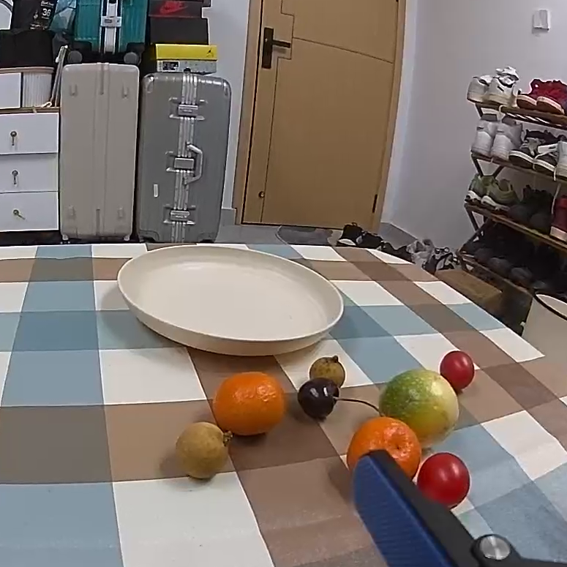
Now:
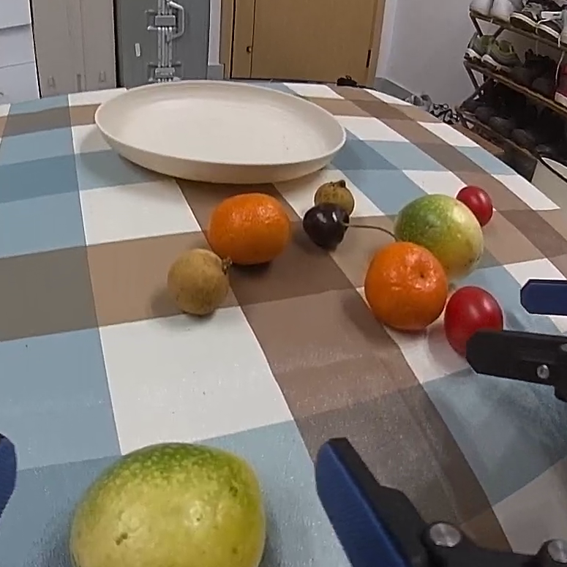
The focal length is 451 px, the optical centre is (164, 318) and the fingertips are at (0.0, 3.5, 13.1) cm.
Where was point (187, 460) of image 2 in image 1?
out of view
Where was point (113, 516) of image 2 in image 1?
out of view
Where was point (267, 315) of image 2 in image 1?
[260, 480]
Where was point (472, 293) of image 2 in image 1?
[443, 459]
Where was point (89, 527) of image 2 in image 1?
out of view
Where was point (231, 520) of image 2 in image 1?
out of view
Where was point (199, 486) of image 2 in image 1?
out of view
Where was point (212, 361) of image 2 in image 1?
[209, 519]
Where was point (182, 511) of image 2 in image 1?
out of view
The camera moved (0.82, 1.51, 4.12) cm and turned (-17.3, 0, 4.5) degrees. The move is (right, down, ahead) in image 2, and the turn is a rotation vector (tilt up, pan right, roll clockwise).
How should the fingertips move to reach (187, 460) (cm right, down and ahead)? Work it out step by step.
In image 1: out of view, so can't triangulate
Depth by eye ≈ 12.3 cm
Right of the camera = (x − centre x) × depth ÷ focal length = (187 − 164) × 12.3 ÷ 451 = 0.6 cm
Down from the camera = (y − centre y) × depth ÷ focal length = (460 − 318) × 12.3 ÷ 451 = 3.9 cm
Offset = (right, down, depth) − fingertips = (0.6, 3.9, 12.3) − (0.0, 3.5, 13.1) = (0.6, 0.4, -0.8) cm
Would closing now pinch that exact spot? yes
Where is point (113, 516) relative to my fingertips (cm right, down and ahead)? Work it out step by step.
In image 1: out of view, so can't triangulate
Depth by eye ≈ 11.3 cm
Right of the camera ≈ -1.4 cm
Down from the camera ≈ 5.4 cm
Offset = (right, down, depth) − fingertips = (-1.4, 5.4, 11.3) − (0.0, 3.5, 13.1) = (-1.4, 1.9, -1.8) cm
Would closing now pinch that exact spot? maybe
